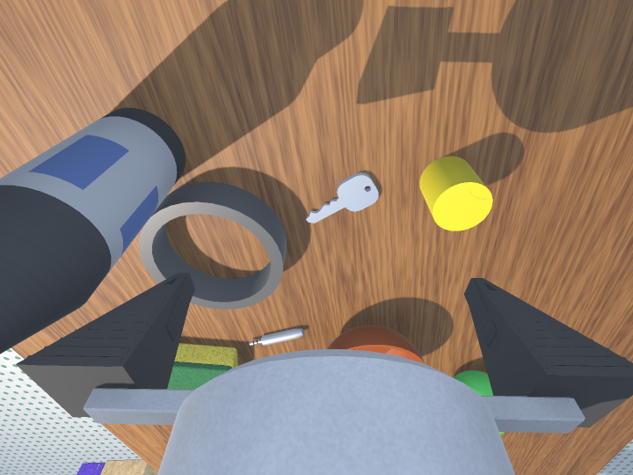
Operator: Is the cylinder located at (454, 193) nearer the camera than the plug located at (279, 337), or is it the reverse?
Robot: The cylinder.
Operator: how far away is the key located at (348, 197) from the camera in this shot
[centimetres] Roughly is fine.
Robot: About 21 cm.
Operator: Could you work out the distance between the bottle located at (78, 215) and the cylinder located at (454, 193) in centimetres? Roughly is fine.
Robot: About 17 cm.
